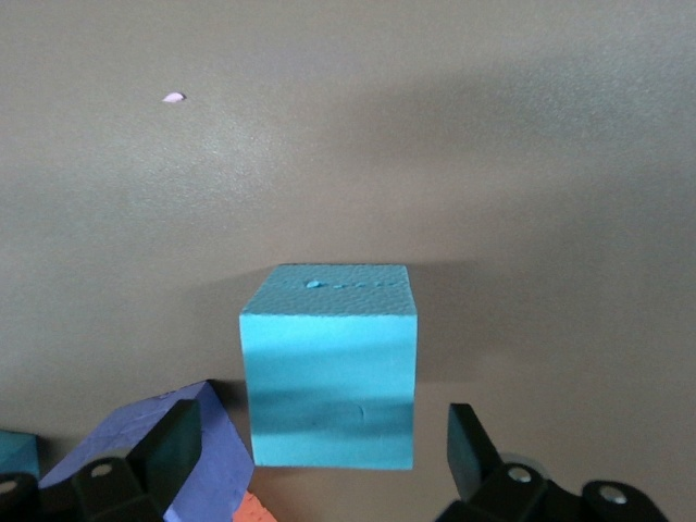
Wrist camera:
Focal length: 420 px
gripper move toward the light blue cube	0.3 cm right, 2.9 cm up, 1.7 cm back.
